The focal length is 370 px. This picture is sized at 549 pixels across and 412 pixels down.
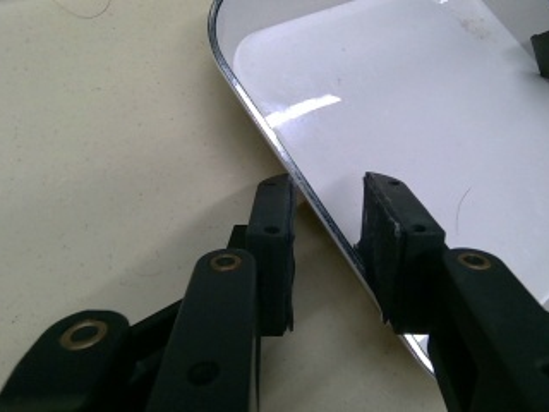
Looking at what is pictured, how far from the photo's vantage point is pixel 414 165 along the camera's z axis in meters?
0.125

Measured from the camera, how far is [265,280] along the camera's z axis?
0.073 metres

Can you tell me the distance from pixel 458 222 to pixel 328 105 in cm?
6.0

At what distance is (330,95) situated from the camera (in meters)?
0.134

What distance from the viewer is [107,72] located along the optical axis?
0.393ft

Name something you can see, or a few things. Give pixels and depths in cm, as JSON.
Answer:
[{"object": "tray", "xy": [395, 126], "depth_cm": 13.0}, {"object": "dish", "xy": [453, 110], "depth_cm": 14.2}]

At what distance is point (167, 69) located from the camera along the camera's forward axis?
12.5 cm

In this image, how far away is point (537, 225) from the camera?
0.129m

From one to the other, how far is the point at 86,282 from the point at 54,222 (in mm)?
18

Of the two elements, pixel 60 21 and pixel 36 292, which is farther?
pixel 60 21

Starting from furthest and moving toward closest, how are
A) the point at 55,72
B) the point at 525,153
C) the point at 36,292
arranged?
1. the point at 525,153
2. the point at 55,72
3. the point at 36,292

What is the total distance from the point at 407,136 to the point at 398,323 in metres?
0.077

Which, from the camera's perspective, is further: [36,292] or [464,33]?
[464,33]

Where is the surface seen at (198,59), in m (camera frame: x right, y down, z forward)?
(-0.026, -0.050, 0.129)

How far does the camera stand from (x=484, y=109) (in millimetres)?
147

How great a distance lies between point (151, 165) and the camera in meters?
0.112

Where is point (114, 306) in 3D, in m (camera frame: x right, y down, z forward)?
(-0.040, 0.025, 0.096)

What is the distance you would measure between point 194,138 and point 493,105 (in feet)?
0.399
